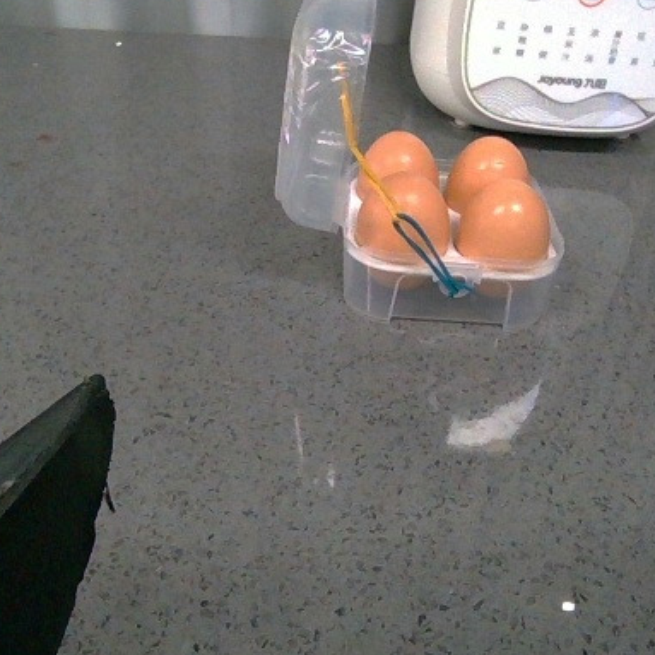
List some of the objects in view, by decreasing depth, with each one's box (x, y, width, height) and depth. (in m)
1. brown egg: [356, 130, 84, 70], 0.321 m
2. brown egg: [446, 135, 84, 79], 0.306 m
3. brown egg: [354, 173, 97, 92], 0.295 m
4. brown egg: [455, 180, 96, 87], 0.288 m

